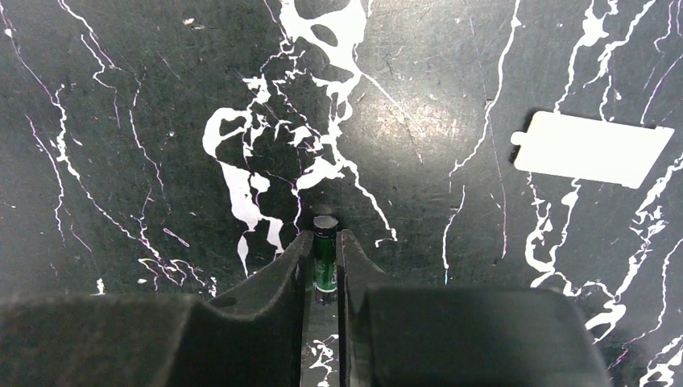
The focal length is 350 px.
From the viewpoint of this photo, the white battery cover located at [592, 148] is 0.14 meters away.
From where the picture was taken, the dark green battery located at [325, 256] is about 0.15 meters away.
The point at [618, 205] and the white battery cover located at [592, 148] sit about 0.04 meters from each other.
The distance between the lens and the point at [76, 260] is 0.15 meters.
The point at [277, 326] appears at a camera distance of 0.07 meters.
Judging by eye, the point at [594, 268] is 0.18 meters from the camera.
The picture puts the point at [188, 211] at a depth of 0.14 meters.
